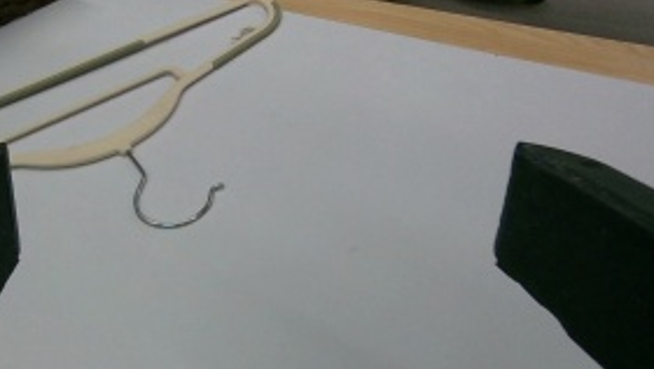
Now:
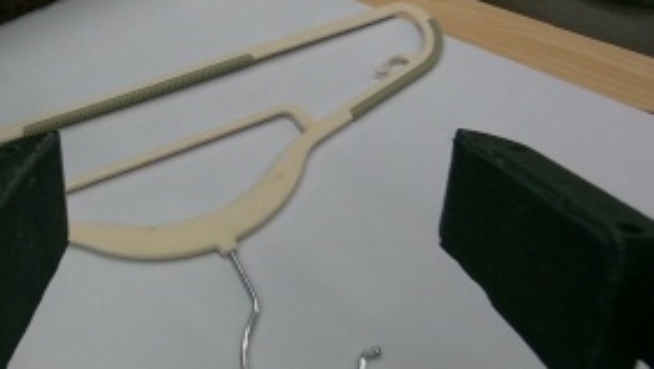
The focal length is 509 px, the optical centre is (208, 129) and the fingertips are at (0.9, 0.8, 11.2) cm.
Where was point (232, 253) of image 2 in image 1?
[129, 152]
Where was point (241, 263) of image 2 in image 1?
[136, 156]
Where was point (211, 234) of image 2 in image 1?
[113, 145]
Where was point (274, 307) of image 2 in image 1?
[158, 176]
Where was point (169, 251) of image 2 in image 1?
[84, 157]
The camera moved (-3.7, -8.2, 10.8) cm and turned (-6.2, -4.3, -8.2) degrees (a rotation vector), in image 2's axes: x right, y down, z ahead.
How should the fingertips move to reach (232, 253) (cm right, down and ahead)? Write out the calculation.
Same point in image 1: (129, 152)
Lens distortion: small
Corrected for the turn = (129, 152) rotated by (6.2, 4.3, 8.2) degrees = (169, 88)
Disparity in y = 88 - 253 = -165 px
Pixels from centre = 88 - 129 = -41 px
Depth = (focal length · move down - pixels from centre · move ahead) / disparity = (509 · (-8.2) - (-41) · 10.8) / (-165) = (-4173.8 - (-442.8)) / (-165) = -3731 / (-165) = 22.6 cm
Right of the camera = (x - centre x) · depth / focal length = (232 - 208) · 22.6 / 509 = 1.1 cm
Down from the camera = (y - centre y) · depth / focal length = (253 - 129) · 22.6 / 509 = 5.5 cm
From the fingertips = (right, down, depth) - fingertips = (1.1, 5.5, 22.6) - (0.9, 0.8, 11.2) = (0.2, 4.7, 11.4) cm
Between the fingers? no
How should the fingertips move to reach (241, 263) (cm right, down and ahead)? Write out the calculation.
Same point in image 1: (136, 156)
Lens distortion: small
Corrected for the turn = (136, 156) rotated by (6.2, 4.3, 8.2) degrees = (175, 93)
Disparity in y = 93 - 263 = -170 px
Pixels from centre = 93 - 129 = -36 px
Depth = (focal length · move down - pixels from centre · move ahead) / disparity = (509 · (-8.2) - (-36) · 10.8) / (-170) = (-4173.8 - (-388.8)) / (-170) = -3785 / (-170) = 22.3 cm
Right of the camera = (x - centre x) · depth / focal length = (241 - 208) · 22.3 / 509 = 1.4 cm
Down from the camera = (y - centre y) · depth / focal length = (263 - 129) · 22.3 / 509 = 5.9 cm
From the fingertips = (right, down, depth) - fingertips = (1.4, 5.9, 22.3) - (0.9, 0.8, 11.2) = (0.5, 5.1, 11.1) cm
Between the fingers? no
